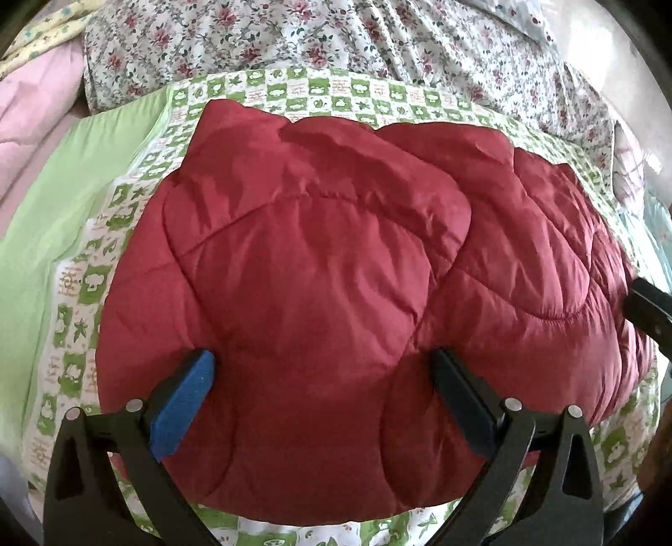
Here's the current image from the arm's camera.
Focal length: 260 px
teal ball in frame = No.
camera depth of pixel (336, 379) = 9 centimeters.
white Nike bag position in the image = Can't see any white Nike bag.
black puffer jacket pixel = No black puffer jacket in this image.
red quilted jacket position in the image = (336, 251)
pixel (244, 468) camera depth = 8 centimeters.
